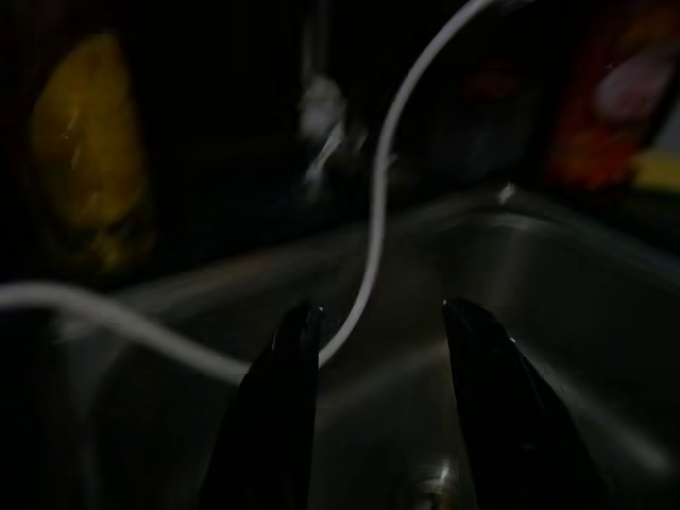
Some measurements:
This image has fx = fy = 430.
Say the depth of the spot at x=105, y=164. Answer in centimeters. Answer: 31.7 cm
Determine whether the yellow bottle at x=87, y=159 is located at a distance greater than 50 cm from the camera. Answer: no
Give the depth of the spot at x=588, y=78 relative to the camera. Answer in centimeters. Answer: 47.6 cm
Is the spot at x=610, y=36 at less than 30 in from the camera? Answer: yes
